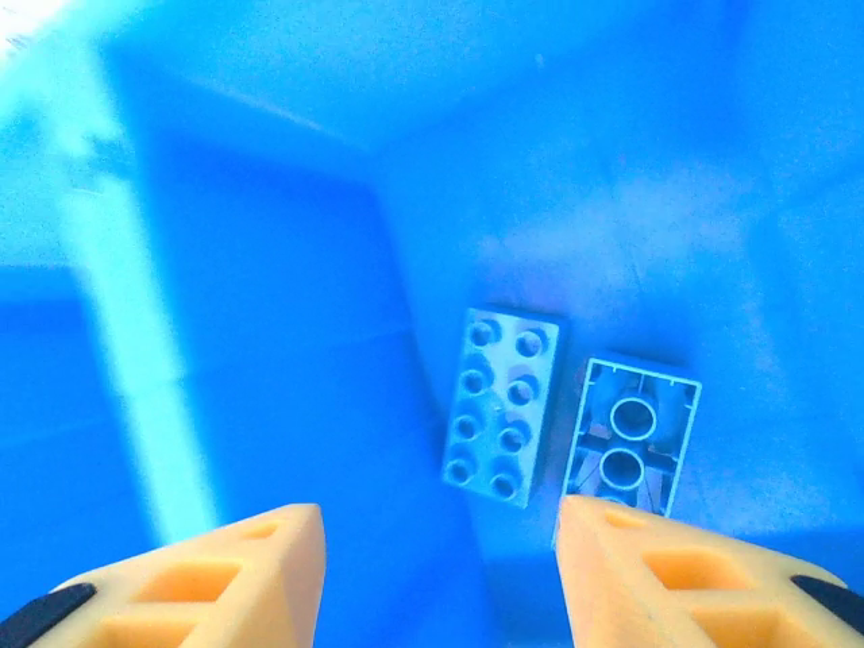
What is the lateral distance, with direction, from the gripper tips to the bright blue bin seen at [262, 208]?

0.05 m to the left

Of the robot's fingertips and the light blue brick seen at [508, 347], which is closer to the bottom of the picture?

the robot's fingertips

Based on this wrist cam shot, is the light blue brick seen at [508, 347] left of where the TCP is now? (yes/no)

no

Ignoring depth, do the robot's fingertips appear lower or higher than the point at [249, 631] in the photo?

higher

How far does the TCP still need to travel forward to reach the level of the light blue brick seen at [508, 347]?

0.09 m

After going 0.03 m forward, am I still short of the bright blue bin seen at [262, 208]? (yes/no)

yes

